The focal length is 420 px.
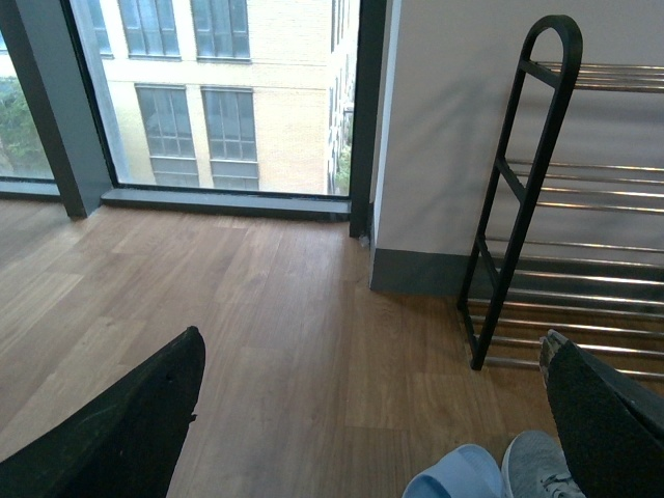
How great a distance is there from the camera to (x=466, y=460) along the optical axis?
0.521 meters

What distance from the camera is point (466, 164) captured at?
73.0 cm

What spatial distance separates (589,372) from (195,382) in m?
0.083

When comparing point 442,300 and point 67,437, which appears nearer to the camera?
point 67,437

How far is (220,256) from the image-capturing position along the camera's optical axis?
104.0cm

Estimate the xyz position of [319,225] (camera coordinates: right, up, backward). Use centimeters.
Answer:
(-3.6, 8.4, -119.8)

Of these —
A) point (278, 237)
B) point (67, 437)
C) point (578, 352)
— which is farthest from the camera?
point (278, 237)

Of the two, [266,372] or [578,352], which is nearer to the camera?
[578,352]

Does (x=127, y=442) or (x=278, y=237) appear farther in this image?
(x=278, y=237)

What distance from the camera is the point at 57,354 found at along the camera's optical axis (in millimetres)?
762

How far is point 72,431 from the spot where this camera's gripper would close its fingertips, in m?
0.062

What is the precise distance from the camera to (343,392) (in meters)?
0.692

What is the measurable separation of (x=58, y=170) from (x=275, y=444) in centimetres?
101.4

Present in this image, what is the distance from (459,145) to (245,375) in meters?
0.544

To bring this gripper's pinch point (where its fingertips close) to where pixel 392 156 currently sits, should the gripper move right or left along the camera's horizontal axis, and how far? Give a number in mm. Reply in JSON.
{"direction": "right", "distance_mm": 101}

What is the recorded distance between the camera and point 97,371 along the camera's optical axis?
2.394 ft

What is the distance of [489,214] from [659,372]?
1.360 ft

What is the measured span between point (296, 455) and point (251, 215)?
775 mm

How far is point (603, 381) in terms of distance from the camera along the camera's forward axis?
0.078 metres

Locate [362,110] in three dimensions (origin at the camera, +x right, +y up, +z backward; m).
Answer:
(0.072, 0.334, -0.956)

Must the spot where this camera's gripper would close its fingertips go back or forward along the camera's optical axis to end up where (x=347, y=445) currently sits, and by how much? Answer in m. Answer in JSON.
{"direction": "forward", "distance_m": 0.513}

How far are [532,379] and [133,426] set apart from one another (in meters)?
0.790

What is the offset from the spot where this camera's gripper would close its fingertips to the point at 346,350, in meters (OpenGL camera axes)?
(0.018, -0.157, -0.672)

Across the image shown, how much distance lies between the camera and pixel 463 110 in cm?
67.9

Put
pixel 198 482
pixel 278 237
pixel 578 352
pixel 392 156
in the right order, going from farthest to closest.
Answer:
pixel 278 237
pixel 392 156
pixel 198 482
pixel 578 352

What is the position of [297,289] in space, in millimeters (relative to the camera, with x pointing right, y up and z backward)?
(-77, -79, -930)

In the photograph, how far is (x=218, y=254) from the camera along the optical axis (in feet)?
3.441
